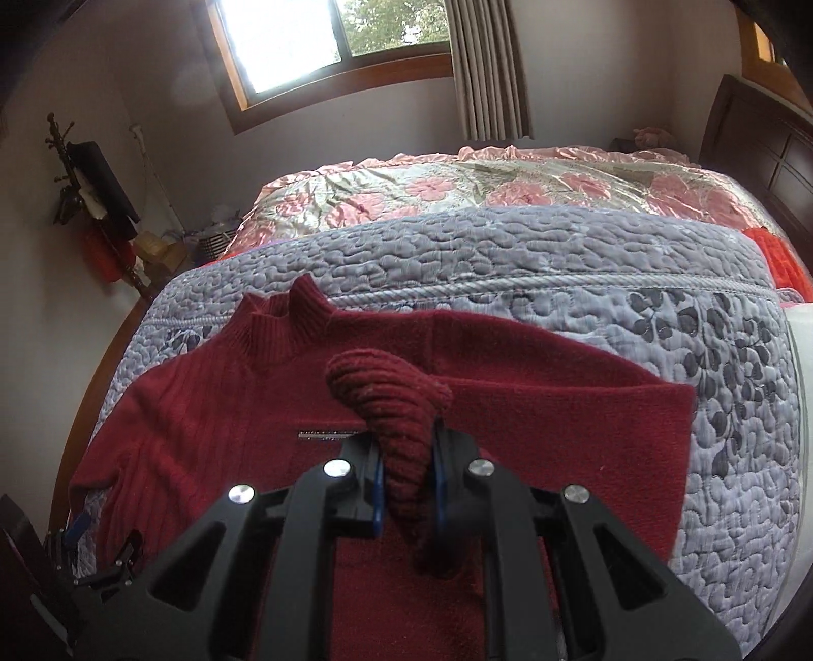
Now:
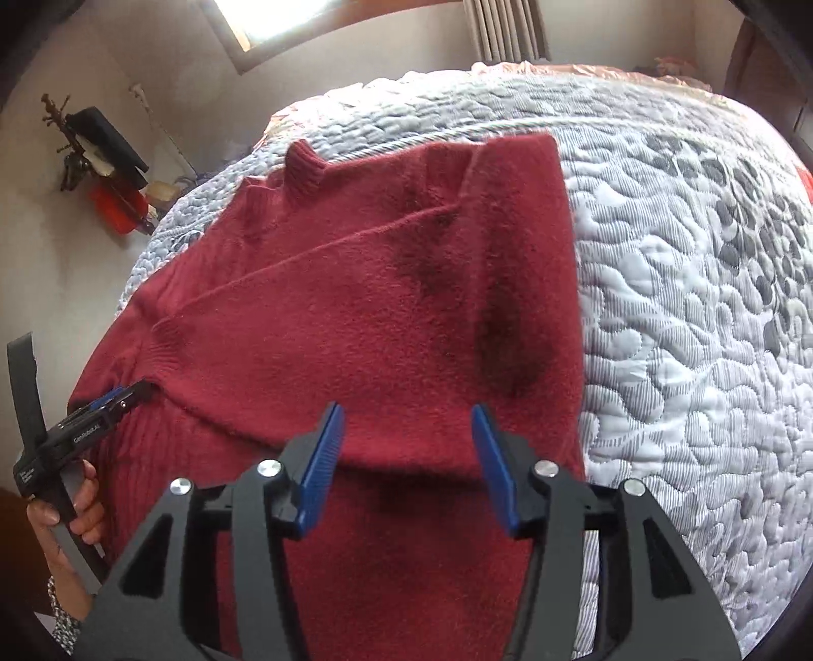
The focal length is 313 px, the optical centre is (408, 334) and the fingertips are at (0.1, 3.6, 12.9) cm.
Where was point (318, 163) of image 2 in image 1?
[324, 307]
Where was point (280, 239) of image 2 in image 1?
[290, 378]
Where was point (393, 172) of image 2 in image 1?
[399, 336]
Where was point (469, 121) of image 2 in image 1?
[470, 276]
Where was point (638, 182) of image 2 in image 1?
[618, 352]
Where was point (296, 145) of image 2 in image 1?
[301, 280]
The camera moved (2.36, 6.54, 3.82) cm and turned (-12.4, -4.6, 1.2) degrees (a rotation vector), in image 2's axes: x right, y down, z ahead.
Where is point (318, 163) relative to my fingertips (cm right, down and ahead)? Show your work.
Match in image 1: (324, 307)
Lens distortion: too large to triangulate
Estimated depth: about 23.9 cm
Right of the camera: about -8.0 cm
Down from the camera: about -15.1 cm
Offset = (right, down, depth) - fingertips = (-8.0, -15.1, 23.9) - (0.1, 3.6, 12.9) = (-8.1, -18.7, 11.0) cm
Between the fingers? no
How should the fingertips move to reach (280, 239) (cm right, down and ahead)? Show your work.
Match in image 1: (290, 378)
Lens distortion: too large to triangulate
Estimated depth: about 24.6 cm
Right of the camera: about -11.1 cm
Down from the camera: about -8.2 cm
Offset = (right, down, depth) - fingertips = (-11.1, -8.2, 24.6) - (0.1, 3.6, 12.9) = (-11.2, -11.8, 11.7) cm
Between the fingers? no
